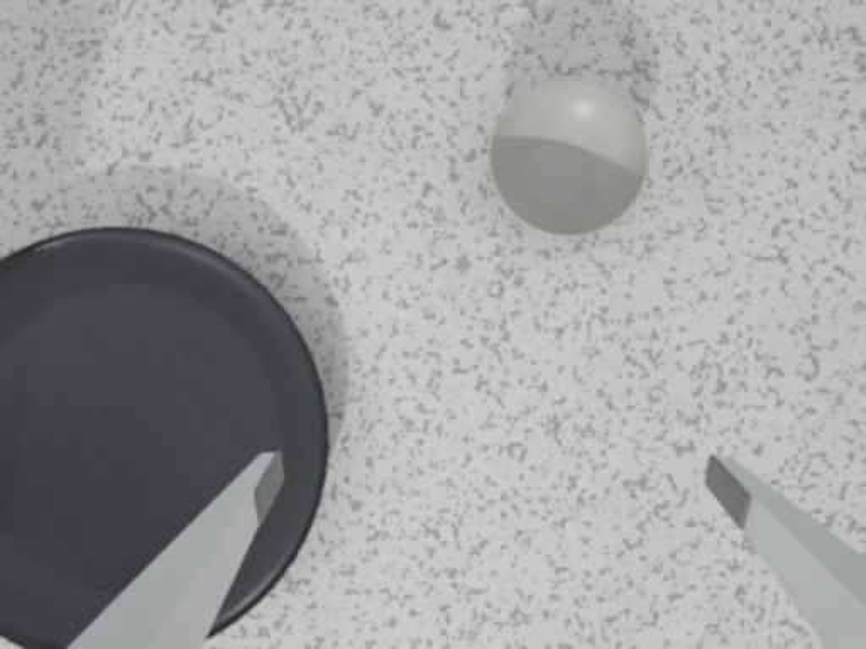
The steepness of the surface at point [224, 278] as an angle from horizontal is 22°.
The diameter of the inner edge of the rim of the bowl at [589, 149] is 0.091 m.
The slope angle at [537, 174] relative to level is 0°.
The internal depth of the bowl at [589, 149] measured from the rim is 0.029 m.
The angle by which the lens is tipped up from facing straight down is 2°.
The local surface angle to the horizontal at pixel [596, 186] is 32°.
